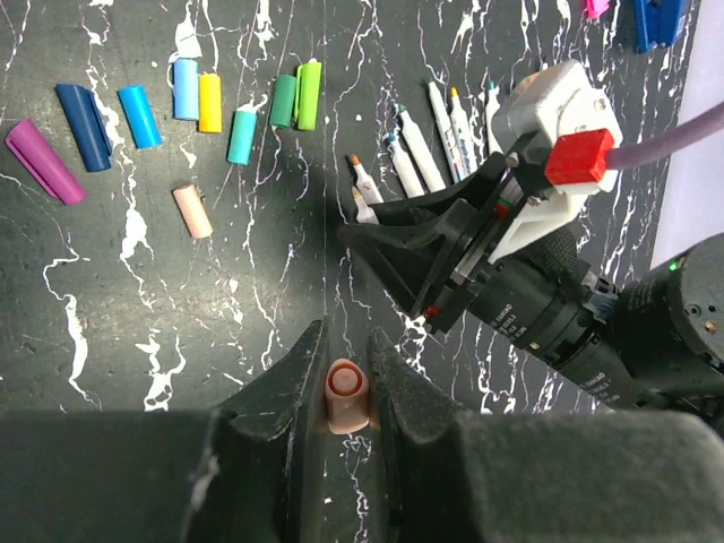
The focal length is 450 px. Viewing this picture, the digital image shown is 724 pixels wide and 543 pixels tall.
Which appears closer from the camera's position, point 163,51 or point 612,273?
point 163,51

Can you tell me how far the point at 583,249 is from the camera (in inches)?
21.47

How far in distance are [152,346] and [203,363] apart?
3.5 centimetres

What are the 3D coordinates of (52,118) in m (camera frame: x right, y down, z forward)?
(-0.147, -0.076, 0.214)

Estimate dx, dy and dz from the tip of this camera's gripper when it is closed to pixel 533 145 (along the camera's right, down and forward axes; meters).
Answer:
(0.070, -0.068, 0.018)

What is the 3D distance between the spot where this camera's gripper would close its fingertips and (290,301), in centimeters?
17.2

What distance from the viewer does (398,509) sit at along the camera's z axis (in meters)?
0.06

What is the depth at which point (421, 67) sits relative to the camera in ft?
1.11

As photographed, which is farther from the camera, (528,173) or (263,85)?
(263,85)

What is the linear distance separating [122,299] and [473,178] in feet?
0.67

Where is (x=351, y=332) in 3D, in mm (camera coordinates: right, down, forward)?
(-2, 46, 355)

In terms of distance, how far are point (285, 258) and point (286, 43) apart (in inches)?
5.37

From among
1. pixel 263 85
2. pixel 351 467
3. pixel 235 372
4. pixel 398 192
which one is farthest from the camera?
pixel 351 467

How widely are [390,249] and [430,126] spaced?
136 mm

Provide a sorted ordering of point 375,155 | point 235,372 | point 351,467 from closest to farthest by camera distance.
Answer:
1. point 235,372
2. point 375,155
3. point 351,467

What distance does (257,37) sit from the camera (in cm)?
26.2

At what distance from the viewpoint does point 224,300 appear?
0.941 feet

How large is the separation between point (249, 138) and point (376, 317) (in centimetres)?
17.5

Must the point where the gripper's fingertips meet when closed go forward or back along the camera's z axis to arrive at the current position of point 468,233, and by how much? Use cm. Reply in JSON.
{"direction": "forward", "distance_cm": 5.9}

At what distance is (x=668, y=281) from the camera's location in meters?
0.17

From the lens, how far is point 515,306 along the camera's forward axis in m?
0.23

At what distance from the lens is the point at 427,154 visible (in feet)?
1.14

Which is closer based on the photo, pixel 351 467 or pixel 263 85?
pixel 263 85

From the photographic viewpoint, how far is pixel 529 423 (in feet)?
0.11

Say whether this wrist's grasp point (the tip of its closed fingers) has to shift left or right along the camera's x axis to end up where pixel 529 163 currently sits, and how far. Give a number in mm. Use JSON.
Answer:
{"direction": "right", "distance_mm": 70}

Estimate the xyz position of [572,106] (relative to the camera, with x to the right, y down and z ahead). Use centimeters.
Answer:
(8.2, -6.3, 16.5)

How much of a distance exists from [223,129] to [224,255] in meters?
0.08
